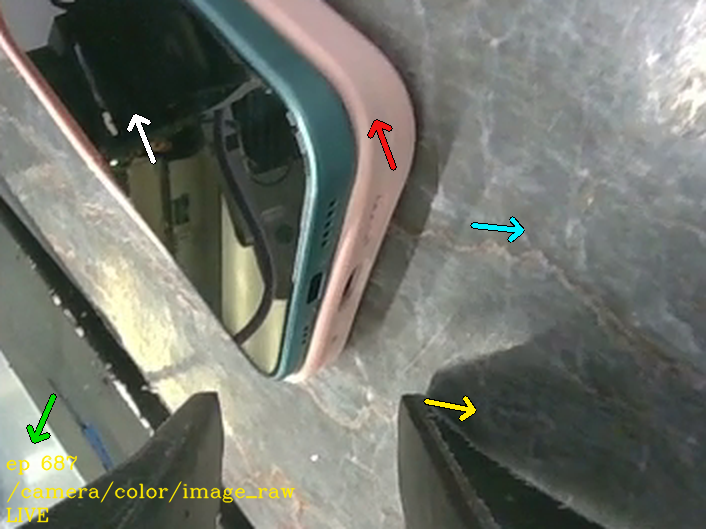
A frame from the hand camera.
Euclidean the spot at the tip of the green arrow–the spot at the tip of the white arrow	34.9 centimetres
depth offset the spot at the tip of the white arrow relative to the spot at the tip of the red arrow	4.4 centimetres
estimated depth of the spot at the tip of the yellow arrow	13.9 centimetres
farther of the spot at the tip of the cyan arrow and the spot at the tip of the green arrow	the spot at the tip of the green arrow
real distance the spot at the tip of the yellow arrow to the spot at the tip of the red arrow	5.4 centimetres
